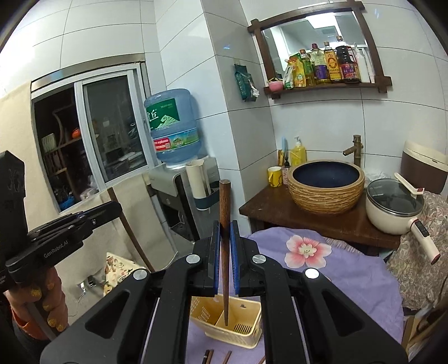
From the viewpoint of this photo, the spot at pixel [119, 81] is eight hundred twenty-five millimetres away.
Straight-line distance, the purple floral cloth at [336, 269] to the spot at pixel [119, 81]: one thousand four hundred fourteen millimetres.
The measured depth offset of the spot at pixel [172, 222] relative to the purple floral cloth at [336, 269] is seven hundred twenty-five millimetres.
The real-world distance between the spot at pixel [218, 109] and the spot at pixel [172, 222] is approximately seven hundred sixty-nine millimetres.
